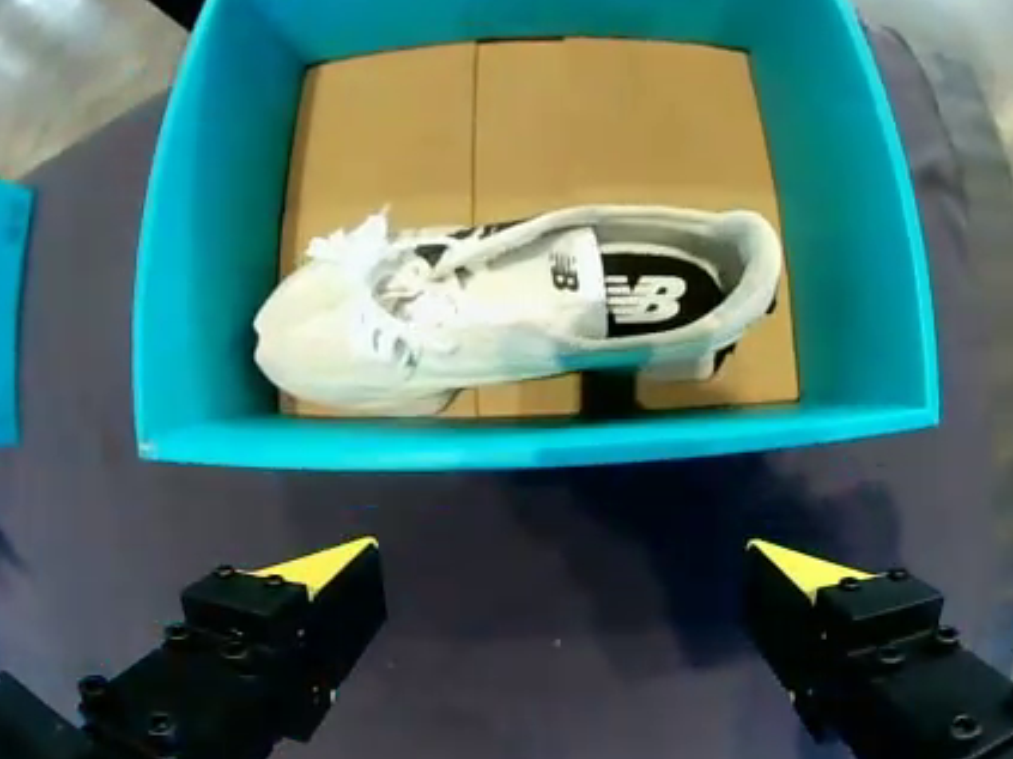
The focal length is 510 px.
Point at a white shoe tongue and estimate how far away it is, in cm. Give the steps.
Pixel: (549, 281)
Edge pixels: (468, 282), (602, 282)
Apparent size = 602 - 468 = 134 px
Actual size ≈ 5.9 cm
Distance = focal length * actual size / apparent size = 510 * 5.9 / 134 = 22.5 cm
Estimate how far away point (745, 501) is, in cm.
31.5
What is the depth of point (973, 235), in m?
0.33
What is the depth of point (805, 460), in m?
0.32
